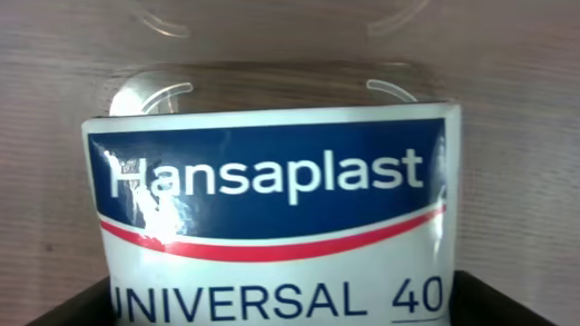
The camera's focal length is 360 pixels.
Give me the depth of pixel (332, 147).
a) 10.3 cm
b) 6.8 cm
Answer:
b
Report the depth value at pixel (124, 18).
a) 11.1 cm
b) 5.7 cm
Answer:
a
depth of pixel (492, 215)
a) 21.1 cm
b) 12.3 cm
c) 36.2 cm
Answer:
b
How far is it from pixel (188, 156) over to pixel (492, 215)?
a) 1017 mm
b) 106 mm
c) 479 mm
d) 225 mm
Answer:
b
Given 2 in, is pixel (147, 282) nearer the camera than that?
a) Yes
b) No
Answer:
b
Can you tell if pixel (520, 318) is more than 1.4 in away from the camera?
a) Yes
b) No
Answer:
a
